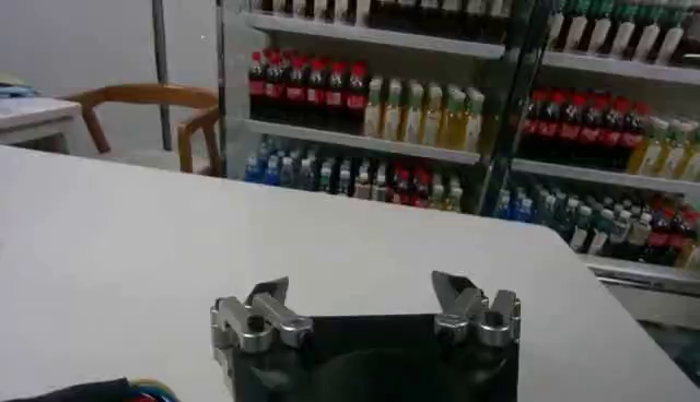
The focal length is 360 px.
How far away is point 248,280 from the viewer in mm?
400

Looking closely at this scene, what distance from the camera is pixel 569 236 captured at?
4.549ft

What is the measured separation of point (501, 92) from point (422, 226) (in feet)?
2.68

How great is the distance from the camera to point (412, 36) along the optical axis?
1163 millimetres

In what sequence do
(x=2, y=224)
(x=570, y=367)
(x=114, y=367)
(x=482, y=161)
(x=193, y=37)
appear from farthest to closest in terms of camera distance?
(x=193, y=37), (x=482, y=161), (x=2, y=224), (x=570, y=367), (x=114, y=367)

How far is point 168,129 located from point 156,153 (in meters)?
0.24

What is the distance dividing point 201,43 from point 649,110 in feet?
6.41

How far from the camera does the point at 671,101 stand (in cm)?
146.6

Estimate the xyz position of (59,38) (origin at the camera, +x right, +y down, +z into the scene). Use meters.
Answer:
(-1.551, -0.890, 1.887)

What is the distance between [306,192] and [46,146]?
0.87m

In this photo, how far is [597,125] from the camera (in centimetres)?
123.7

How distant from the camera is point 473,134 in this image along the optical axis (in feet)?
4.21

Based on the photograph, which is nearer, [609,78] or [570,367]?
[570,367]

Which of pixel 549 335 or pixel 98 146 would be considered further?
pixel 98 146

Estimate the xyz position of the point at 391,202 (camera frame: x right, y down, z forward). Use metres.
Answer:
(0.143, -0.020, 1.412)

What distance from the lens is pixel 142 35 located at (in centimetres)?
183.0

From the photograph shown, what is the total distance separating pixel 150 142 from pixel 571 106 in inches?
81.12

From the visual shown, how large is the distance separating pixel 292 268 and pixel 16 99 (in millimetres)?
1091

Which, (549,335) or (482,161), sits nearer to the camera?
(549,335)

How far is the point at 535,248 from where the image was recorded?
0.55 metres

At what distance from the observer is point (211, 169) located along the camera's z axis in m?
1.57

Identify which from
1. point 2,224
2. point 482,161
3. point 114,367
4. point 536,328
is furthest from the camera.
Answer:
point 482,161

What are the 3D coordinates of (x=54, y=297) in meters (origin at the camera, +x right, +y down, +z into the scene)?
(-0.284, 0.085, 0.339)
